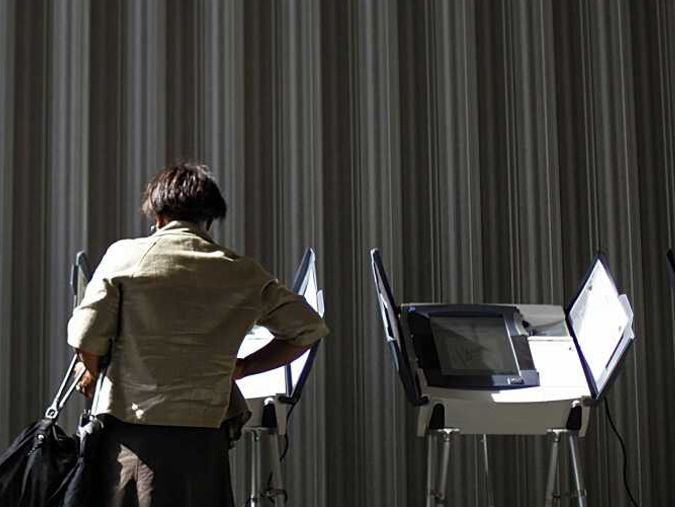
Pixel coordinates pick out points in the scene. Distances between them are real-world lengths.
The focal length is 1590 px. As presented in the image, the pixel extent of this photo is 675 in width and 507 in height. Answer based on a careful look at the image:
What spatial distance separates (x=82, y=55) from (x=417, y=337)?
1.58 m

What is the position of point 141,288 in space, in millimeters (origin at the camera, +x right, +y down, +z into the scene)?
(-457, 82, 3698)

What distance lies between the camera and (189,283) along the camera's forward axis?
373 centimetres

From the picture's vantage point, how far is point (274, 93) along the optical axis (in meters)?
5.56

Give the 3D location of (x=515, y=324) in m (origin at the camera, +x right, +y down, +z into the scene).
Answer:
(0.54, 0.22, 5.00)

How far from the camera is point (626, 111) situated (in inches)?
227

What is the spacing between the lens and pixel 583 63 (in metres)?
5.77

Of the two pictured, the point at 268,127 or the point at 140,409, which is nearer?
the point at 140,409

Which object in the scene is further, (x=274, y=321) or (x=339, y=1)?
(x=339, y=1)

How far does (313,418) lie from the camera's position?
17.7 feet

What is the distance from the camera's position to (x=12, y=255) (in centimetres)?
533

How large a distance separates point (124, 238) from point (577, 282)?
157 centimetres

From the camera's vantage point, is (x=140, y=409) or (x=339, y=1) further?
(x=339, y=1)

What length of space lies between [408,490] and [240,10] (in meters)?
1.75

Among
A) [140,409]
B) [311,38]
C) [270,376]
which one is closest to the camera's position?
[140,409]

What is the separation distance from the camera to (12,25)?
547cm

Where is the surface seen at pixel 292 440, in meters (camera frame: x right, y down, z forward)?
(-0.15, 0.63, 5.38)

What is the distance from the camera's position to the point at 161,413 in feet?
12.0

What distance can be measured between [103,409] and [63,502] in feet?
0.76

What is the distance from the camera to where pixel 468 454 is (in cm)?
546

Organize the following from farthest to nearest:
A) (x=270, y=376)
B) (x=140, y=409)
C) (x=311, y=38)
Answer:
(x=311, y=38)
(x=270, y=376)
(x=140, y=409)

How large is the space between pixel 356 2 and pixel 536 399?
66.5 inches

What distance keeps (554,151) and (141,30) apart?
1509 millimetres
